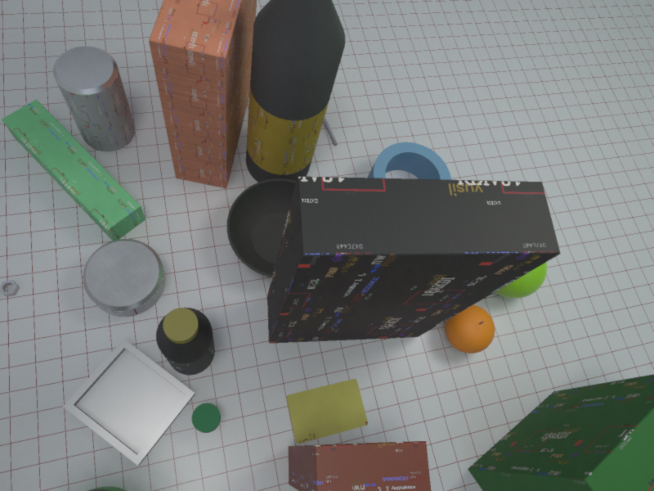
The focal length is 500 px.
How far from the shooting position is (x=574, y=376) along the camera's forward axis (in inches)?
25.52

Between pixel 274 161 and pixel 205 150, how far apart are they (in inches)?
3.21

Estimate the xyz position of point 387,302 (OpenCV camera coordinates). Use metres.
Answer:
(0.055, 0.051, 0.452)

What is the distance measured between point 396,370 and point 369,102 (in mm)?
393

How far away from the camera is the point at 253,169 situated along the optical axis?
654mm

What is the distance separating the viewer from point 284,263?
1.402ft

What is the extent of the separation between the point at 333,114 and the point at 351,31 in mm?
167

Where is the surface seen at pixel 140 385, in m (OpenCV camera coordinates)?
(-0.204, 0.153, 0.549)

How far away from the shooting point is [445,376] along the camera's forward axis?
24.32 inches

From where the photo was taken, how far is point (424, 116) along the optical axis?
29.98 inches

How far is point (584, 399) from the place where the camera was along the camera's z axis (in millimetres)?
542

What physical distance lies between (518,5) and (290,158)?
58.0 centimetres

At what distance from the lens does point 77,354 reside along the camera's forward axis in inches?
21.73

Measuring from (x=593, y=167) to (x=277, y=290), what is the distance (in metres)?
0.58

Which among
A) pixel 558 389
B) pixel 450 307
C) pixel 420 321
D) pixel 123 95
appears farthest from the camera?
pixel 558 389

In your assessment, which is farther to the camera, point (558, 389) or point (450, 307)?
point (558, 389)

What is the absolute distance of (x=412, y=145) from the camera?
26.70 inches

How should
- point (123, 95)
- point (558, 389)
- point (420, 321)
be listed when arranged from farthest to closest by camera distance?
point (558, 389) → point (123, 95) → point (420, 321)

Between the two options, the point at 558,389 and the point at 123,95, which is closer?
the point at 123,95

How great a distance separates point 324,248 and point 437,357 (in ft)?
1.17

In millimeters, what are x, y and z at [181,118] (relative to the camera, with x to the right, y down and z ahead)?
(-152, -133, 527)

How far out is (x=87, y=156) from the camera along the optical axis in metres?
0.60

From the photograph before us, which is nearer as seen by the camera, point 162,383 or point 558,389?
point 162,383
